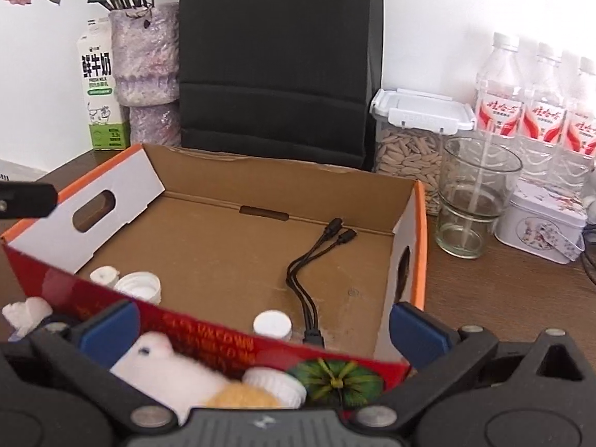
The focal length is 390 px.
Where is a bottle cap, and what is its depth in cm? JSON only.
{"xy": [271, 323], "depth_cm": 28.5}
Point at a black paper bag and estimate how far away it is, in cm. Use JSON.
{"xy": [283, 16], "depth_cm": 39.5}
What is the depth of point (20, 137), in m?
0.93
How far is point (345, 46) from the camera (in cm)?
37.5
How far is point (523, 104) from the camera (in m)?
0.37
